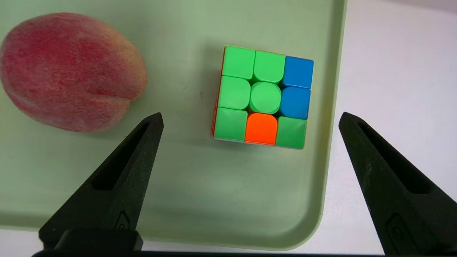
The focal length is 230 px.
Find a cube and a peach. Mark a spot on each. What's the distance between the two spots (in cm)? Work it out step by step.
Cube: pixel (291, 126), depth: about 13.8 cm
Peach: pixel (73, 77), depth: about 11.1 cm
Difference across the image: about 11.4 cm
Depth difference = 13.8 - 11.1 = 2.7 cm
Total distance = sqrt(difference across the image^2 + depth difference^2) = sqrt(11.4^2 + 2.7^2) = 11.7 cm
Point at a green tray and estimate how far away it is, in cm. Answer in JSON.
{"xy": [235, 193], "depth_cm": 19.0}
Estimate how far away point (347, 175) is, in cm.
20.1
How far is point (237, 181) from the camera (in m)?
0.190
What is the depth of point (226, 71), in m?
0.135
